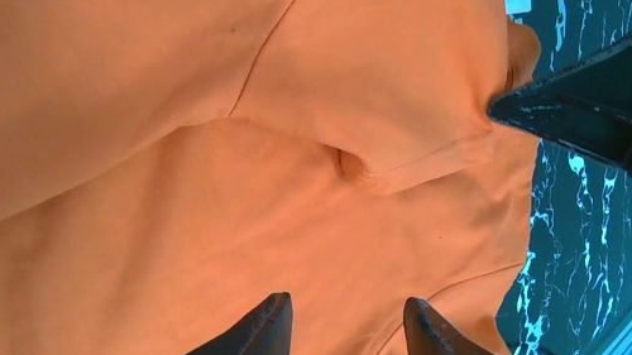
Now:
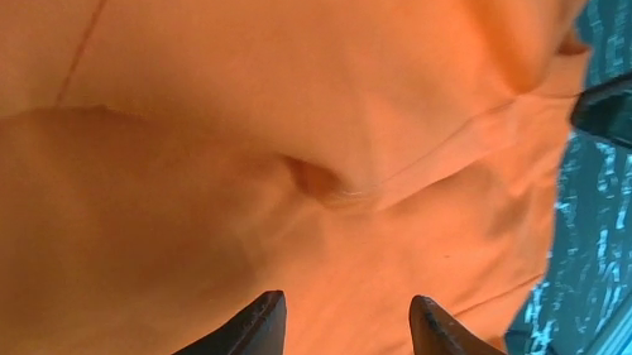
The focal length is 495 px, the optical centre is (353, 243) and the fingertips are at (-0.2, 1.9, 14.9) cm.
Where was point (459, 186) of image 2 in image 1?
[447, 184]
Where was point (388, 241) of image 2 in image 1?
[397, 219]
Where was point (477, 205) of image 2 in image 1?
[461, 201]
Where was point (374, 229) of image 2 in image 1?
[387, 208]
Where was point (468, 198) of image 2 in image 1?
[454, 195]
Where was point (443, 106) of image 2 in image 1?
[432, 130]
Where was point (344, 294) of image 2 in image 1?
[366, 254]
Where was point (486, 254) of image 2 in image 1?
[471, 240]
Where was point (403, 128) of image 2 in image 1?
[403, 140]
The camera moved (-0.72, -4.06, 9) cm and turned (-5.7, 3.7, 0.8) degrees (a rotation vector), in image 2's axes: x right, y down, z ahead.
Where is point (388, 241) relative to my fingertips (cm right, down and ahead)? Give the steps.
Same point in image 1: (397, 219)
Lens distortion: small
With the camera's turn undone = (397, 219) rotated by (5.7, -3.7, -0.8) degrees = (364, 169)
Disparity in y = 169 - 241 = -72 px
Pixels from centre = 169 - 243 = -74 px
Depth = (focal length × move down - pixels from centre × move ahead) / disparity = (495 × (-4.06) - (-74) × 9) / (-72) = (-2009.7 - (-666)) / (-72) = -1343.7 / (-72) = 18.7 cm
Right of the camera = (x - centre x) × depth / focal length = (388 - 353) × 18.7 / 495 = 1.3 cm
Down from the camera = (y - centre y) × depth / focal length = (241 - 243) × 18.7 / 495 = -0.1 cm
From the fingertips = (right, down, depth) - fingertips = (1.3, -0.1, 18.7) - (-0.2, 1.9, 14.9) = (1.5, -2.0, 3.8) cm
Between the fingers? no
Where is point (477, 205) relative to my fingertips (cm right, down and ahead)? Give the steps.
Same point in image 1: (461, 201)
Lens distortion: small
With the camera's turn undone = (461, 201) rotated by (5.7, -3.7, -0.8) degrees = (428, 150)
Disparity in y = 150 - 205 = -55 px
Pixels from centre = 150 - 243 = -93 px
Depth = (focal length × move down - pixels from centre × move ahead) / disparity = (495 × (-4.06) - (-93) × 9) / (-55) = (-2009.7 - (-837)) / (-55) = -1172.7 / (-55) = 21.3 cm
Right of the camera = (x - centre x) × depth / focal length = (477 - 353) × 21.3 / 495 = 5.3 cm
Down from the camera = (y - centre y) × depth / focal length = (205 - 243) × 21.3 / 495 = -1.6 cm
From the fingertips = (right, down, depth) - fingertips = (5.3, -1.6, 21.3) - (-0.2, 1.9, 14.9) = (5.5, -3.5, 6.4) cm
Between the fingers? no
